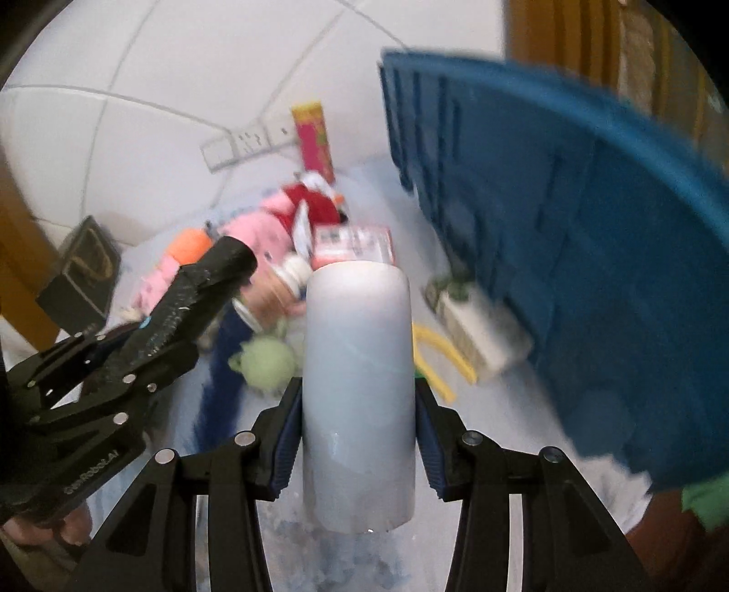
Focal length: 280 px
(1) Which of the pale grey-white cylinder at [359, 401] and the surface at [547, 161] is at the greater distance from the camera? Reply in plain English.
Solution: The surface at [547, 161] is further away.
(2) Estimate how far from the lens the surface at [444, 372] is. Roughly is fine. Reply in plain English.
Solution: The depth is 311 mm.
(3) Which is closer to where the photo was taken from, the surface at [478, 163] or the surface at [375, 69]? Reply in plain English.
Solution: The surface at [478, 163], it seems.
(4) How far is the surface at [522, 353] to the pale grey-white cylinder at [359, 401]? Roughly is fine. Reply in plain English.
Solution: roughly 260 mm
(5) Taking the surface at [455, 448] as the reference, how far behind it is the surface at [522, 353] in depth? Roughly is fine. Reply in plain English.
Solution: by 203 mm
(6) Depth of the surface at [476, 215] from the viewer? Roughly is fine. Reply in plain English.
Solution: About 243 mm from the camera.
